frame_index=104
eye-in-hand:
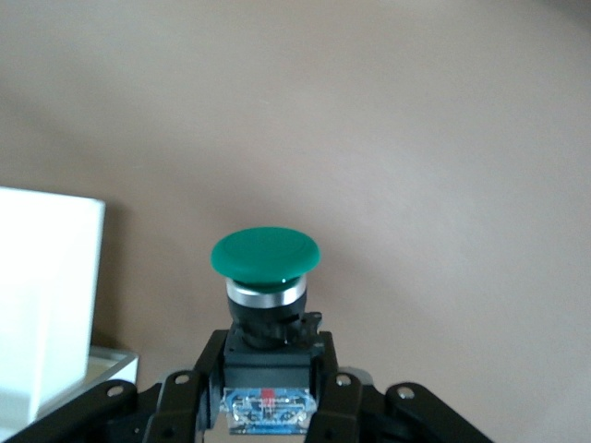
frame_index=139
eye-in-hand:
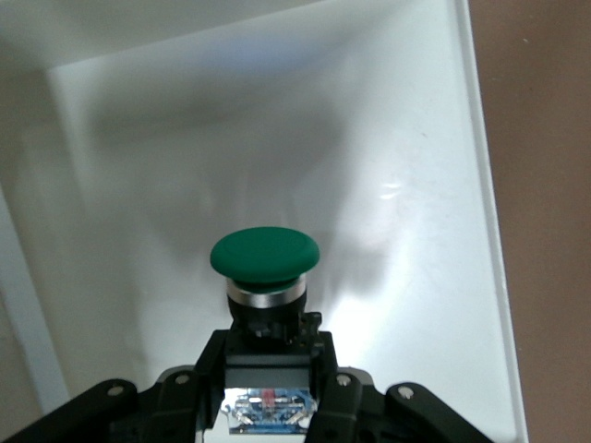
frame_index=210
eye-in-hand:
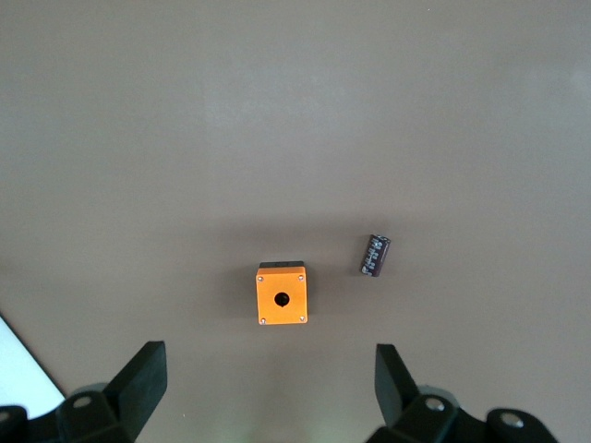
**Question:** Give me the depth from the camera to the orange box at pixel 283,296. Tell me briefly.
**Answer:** It's about 0.541 metres away.

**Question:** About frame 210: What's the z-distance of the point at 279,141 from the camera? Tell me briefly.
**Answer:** It's 0.538 metres away.

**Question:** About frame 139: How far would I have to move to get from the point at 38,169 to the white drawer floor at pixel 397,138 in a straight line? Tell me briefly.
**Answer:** roughly 0.208 metres

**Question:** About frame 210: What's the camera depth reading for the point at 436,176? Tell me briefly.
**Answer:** Approximately 0.552 metres.

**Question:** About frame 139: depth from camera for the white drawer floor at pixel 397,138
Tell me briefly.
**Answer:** Approximately 0.210 metres.

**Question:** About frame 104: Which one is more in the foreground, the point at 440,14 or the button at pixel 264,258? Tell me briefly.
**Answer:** The button at pixel 264,258 is closer.

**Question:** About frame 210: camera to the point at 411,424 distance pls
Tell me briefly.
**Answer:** Approximately 0.097 metres.

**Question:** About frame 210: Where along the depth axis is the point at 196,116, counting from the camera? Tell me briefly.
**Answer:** Roughly 0.530 metres from the viewpoint.

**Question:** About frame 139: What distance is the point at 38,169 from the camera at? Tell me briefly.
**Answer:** 0.202 metres.

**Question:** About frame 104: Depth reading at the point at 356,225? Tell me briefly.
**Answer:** 0.384 metres.

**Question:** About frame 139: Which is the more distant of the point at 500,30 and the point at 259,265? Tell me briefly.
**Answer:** That's the point at 500,30.

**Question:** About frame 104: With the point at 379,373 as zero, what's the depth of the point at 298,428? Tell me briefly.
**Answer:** -0.244 metres.

